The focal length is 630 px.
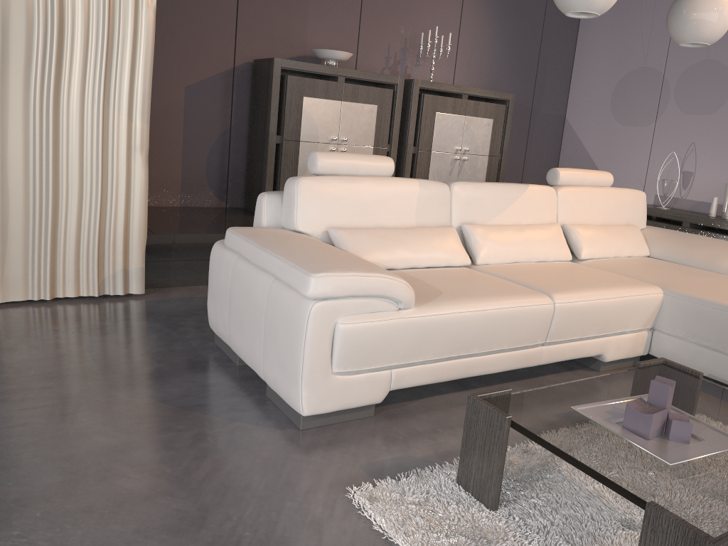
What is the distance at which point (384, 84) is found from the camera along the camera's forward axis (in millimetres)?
4871

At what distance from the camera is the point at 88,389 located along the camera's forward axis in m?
2.17

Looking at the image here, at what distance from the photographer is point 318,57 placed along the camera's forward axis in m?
4.57

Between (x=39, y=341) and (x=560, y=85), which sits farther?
(x=560, y=85)

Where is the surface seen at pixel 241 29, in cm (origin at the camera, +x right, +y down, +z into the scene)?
(-86, -150, 444)

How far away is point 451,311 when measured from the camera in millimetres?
2198

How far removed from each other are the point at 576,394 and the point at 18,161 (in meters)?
2.55

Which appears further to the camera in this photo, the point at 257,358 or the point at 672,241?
the point at 672,241

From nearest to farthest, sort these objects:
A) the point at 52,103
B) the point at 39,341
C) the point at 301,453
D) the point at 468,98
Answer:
the point at 301,453, the point at 39,341, the point at 52,103, the point at 468,98

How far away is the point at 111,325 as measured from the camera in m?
2.81

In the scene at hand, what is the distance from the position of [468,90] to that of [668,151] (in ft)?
6.04

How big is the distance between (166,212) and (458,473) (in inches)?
118

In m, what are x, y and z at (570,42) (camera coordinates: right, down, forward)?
(2.02, -1.95, 6.16)

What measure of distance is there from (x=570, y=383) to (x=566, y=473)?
271 mm

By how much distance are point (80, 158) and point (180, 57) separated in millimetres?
1525

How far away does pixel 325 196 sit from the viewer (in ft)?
8.60

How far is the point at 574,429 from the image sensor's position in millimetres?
1609

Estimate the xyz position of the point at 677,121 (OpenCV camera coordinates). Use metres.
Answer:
(2.65, -1.01, 5.32)

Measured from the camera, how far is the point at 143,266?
10.7 feet

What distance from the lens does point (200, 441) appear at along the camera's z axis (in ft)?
6.23

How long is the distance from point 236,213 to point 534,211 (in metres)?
2.11

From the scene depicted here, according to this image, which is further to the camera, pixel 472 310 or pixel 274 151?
pixel 274 151

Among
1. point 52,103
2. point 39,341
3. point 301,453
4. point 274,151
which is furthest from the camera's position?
point 274,151
